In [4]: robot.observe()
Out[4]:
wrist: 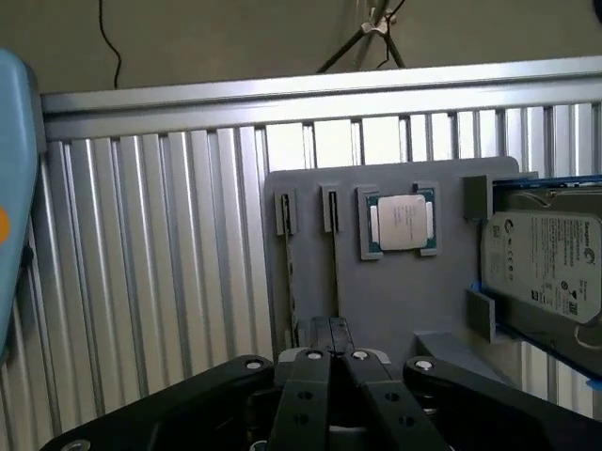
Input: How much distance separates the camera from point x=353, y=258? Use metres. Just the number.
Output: 0.307
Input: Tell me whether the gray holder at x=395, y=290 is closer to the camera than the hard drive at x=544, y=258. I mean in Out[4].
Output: no
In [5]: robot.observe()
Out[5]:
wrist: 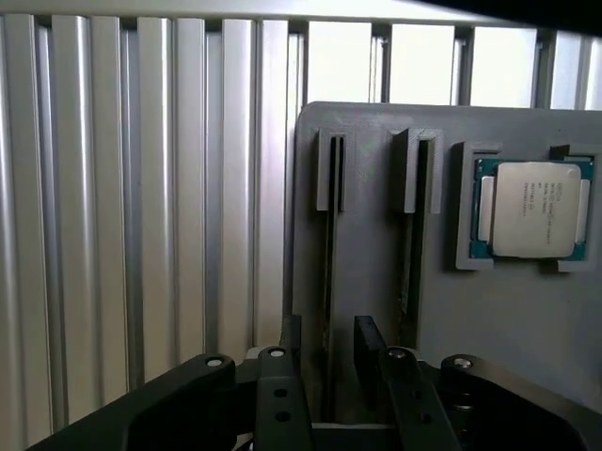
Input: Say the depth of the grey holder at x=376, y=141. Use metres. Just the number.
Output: 0.173
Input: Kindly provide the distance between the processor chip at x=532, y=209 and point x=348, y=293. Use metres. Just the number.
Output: 0.091
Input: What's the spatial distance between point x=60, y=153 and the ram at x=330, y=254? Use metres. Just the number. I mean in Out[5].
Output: 0.142
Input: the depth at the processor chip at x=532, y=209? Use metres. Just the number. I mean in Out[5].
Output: 0.162
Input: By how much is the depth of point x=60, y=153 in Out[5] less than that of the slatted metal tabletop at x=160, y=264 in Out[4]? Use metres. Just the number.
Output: 0.134
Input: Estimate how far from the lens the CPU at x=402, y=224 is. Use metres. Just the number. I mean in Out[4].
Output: 0.290
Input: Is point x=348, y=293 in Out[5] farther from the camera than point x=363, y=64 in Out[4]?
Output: no
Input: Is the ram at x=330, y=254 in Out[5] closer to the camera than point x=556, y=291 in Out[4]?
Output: yes
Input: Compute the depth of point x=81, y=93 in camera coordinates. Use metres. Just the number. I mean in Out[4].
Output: 0.303
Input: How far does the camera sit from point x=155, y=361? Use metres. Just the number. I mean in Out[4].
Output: 0.322
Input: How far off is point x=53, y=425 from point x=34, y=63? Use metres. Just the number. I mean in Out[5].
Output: 0.186
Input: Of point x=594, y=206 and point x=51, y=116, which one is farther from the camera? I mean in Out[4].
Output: point x=51, y=116
